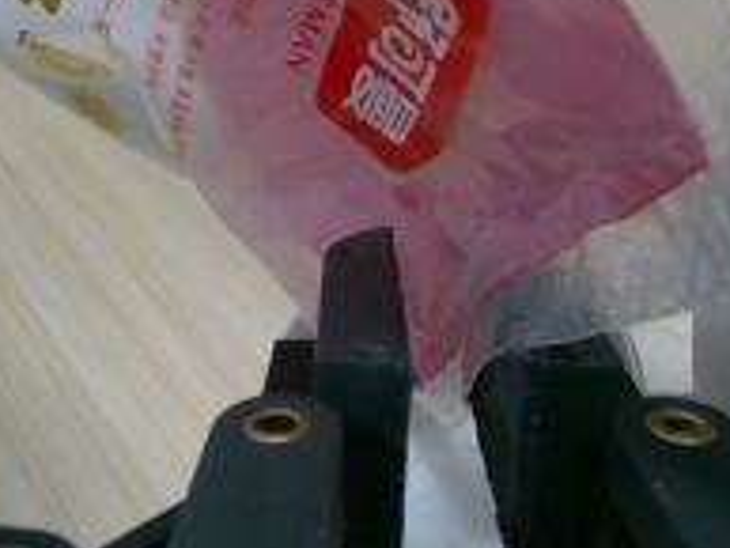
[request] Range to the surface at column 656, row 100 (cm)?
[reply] Around 7.3 cm.
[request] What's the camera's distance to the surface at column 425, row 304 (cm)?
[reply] Estimated at 9.6 cm.
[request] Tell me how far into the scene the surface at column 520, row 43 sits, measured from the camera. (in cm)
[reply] Somewhere near 7.8 cm.
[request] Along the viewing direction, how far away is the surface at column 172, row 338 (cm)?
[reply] 31.6 cm, roughly.
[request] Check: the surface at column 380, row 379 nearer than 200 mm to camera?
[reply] yes
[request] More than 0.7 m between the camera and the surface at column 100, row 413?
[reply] no
